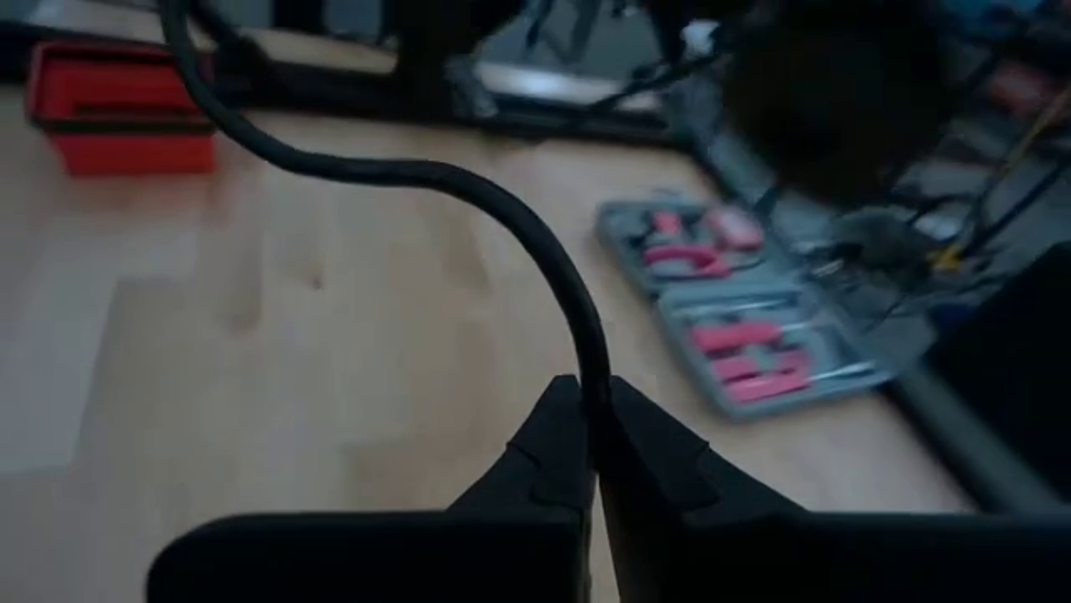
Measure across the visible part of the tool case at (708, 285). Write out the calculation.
Physical span: about 26.6 cm
Endpoints: (634, 202), (815, 403)
Apparent span = sqrt((815 - 634)^2 + (403 - 202)^2) = 270 px
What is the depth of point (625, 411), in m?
0.085
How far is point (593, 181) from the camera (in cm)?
63.0
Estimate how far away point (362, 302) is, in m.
0.405
